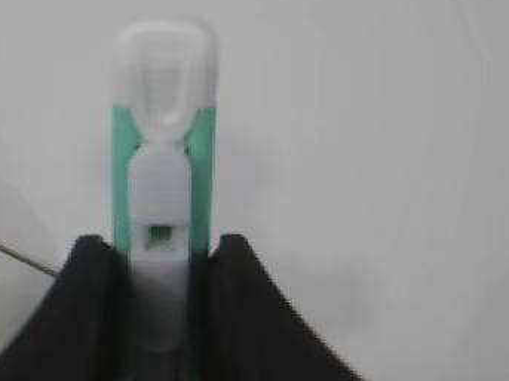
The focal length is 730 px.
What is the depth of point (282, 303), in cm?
9.4
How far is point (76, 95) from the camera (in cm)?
44.7
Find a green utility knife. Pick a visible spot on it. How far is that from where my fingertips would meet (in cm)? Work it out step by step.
Where the fingertips would meet: at (156, 256), depth ≈ 12.1 cm
Green utility knife: at (165, 58), depth ≈ 10.3 cm
Ahead = object depth - fingertip depth = 10.3 - 12.1 = -1.8 cm
Right of the fingertips ≈ 0.1 cm
Down from the fingertips ≈ -3.2 cm
Straight-line distance = √(ahead² + right² + down²) = √((-1.8)² + 0.1² + (-3.2)²) = 3.7 cm
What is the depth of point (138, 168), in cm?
10.3
